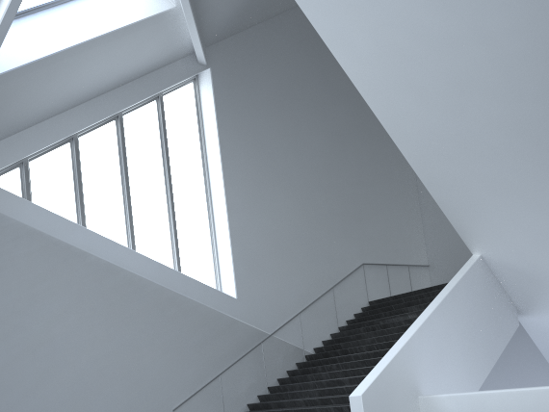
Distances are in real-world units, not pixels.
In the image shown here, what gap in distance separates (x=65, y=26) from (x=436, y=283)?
14.7 metres

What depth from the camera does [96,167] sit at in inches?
754

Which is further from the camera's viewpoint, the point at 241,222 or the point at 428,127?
the point at 241,222

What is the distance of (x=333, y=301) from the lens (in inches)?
910

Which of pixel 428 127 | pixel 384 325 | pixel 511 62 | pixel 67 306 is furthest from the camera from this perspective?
pixel 384 325

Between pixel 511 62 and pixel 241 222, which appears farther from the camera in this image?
pixel 241 222

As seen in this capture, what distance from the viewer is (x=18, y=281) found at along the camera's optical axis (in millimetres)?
16382

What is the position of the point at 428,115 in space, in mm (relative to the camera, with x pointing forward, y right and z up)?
(14468, 2573, 1517)

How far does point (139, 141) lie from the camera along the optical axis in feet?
66.4

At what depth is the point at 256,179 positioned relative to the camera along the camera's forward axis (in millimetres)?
22001

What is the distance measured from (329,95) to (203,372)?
9.68 meters

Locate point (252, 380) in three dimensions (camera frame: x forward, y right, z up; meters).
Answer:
(20.25, -0.52, -4.19)

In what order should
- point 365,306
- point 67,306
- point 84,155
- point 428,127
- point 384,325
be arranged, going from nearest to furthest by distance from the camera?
point 428,127, point 67,306, point 84,155, point 384,325, point 365,306

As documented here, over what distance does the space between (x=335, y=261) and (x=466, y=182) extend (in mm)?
8427

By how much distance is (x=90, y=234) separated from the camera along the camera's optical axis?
17858 millimetres

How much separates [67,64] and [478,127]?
7.96m

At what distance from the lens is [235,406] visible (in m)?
19.7

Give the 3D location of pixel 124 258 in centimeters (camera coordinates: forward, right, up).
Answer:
(1836, -323, -113)

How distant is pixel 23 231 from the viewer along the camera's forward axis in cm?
1672

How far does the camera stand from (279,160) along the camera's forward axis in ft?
74.9

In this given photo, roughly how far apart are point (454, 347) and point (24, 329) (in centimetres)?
813

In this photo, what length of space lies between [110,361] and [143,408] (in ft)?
4.16

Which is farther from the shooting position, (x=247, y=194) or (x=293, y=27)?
(x=293, y=27)
